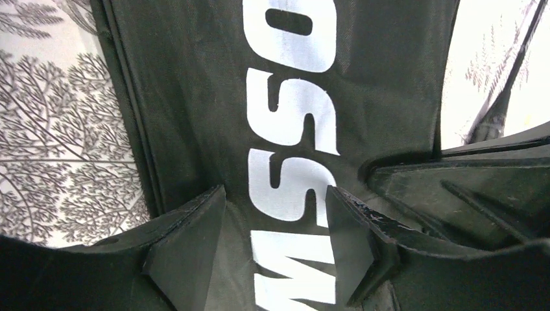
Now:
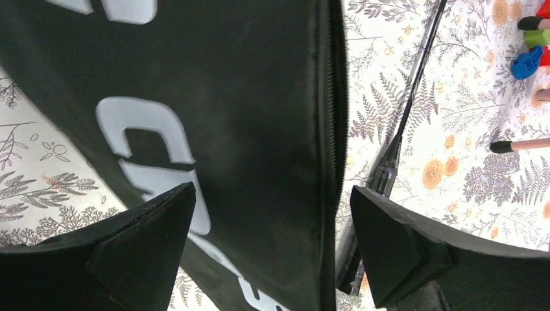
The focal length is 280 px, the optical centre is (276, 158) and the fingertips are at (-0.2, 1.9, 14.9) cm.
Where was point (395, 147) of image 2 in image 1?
[504, 103]
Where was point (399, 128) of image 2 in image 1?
[506, 84]
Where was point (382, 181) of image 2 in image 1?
[490, 137]
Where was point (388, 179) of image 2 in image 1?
[497, 137]
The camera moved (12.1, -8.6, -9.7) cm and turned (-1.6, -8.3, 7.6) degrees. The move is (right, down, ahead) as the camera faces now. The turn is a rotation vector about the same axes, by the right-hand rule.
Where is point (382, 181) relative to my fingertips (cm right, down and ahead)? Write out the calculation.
Match in image 1: (490, 137)
Lens distortion: small
With the camera's turn undone = (490, 137) rotated by (1.6, 8.3, -7.6) degrees = (558, 91)
Disparity in x = 558 - 382 = 176 px
Pixels from centre = 558 - 276 = 282 px
Depth = (focal length * move right - pixels from centre * move ahead) / disparity = (280 * 12.1 - 282 * (-9.7)) / 176 = (3388 - (-2735.4)) / 176 = 6123.4 / 176 = 34.8 cm
Right of the camera = (x - centre x) * depth / focal length = (382 - 276) * 34.8 / 280 = 13.2 cm
Down from the camera = (y - centre y) * depth / focal length = (181 - 158) * 34.8 / 280 = 2.9 cm
From the fingertips = (right, down, depth) - fingertips = (13.2, 2.9, 34.8) - (-0.2, 1.9, 14.9) = (13.4, 1.0, 19.9) cm
Would closing now pinch that exact spot? no
